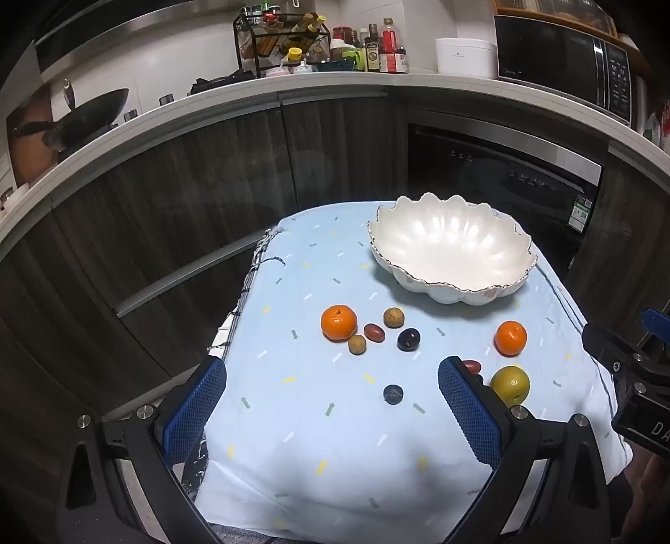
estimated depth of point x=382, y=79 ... 562 mm
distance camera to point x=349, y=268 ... 430 mm
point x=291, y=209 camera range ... 679 mm
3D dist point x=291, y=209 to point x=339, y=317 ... 459 mm
